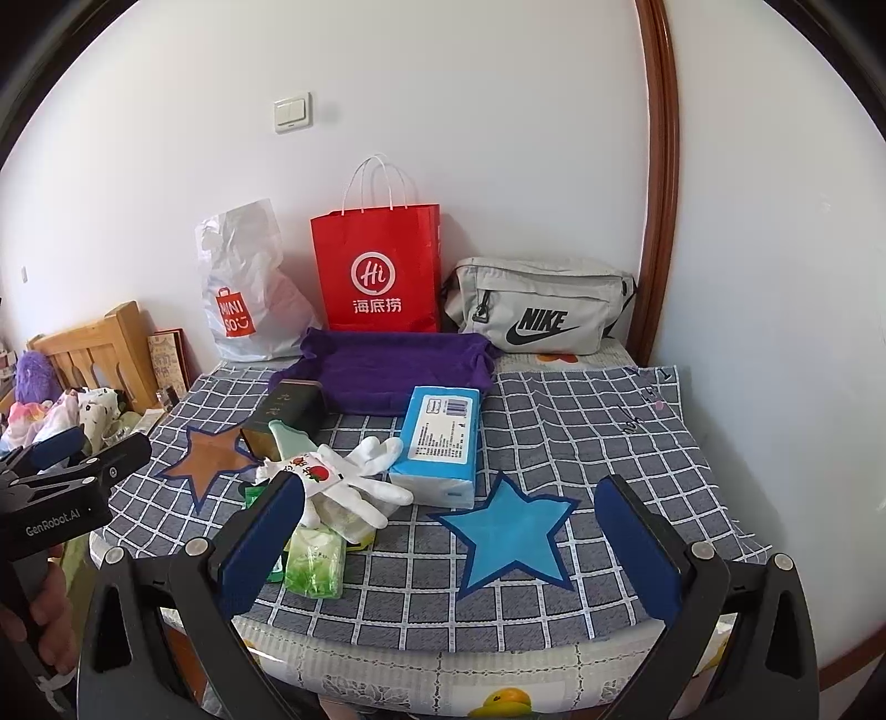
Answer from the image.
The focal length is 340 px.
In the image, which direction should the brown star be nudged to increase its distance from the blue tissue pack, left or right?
left
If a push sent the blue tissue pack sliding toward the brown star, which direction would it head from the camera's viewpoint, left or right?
left
